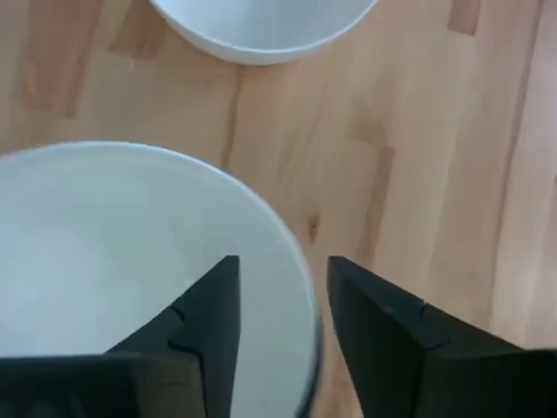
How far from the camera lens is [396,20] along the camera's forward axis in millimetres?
279

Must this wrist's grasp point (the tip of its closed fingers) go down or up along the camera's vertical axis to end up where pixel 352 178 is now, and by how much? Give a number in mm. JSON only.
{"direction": "up", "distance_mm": 40}

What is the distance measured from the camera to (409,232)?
0.280 metres

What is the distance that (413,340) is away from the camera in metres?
0.065

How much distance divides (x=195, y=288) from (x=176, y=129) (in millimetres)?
190

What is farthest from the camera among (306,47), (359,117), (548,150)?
(548,150)

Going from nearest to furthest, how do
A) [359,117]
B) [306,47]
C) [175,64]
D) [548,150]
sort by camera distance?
[306,47], [175,64], [359,117], [548,150]

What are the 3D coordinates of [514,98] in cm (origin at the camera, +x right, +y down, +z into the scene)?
(17.9, -8.4, 29.5)

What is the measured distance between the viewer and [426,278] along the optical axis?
0.926 feet

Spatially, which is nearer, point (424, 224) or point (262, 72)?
point (262, 72)

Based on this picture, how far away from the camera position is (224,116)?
0.256 meters

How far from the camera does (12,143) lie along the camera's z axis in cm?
23.1

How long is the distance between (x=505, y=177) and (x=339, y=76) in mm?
148

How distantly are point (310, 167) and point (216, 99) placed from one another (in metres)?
0.080

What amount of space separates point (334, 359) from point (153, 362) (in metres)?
0.257

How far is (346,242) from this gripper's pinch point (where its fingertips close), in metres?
0.168

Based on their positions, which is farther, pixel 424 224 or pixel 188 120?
pixel 424 224

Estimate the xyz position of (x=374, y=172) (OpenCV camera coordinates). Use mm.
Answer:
(68, -26, 275)

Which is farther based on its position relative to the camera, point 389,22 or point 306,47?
point 389,22

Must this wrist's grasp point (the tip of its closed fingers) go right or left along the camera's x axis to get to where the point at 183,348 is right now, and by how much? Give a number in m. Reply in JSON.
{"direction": "left", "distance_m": 0.019}

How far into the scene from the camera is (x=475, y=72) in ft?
0.950

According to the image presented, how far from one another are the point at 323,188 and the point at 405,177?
2.45 inches

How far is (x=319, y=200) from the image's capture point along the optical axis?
0.268 m

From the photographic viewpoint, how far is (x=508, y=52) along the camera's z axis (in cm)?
29.5

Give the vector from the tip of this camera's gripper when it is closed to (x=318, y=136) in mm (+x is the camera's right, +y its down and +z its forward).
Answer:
(23, -69, 158)

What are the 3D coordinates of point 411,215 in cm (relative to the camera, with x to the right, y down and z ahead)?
(9.6, 0.5, 28.0)

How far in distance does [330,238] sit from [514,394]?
0.225 metres
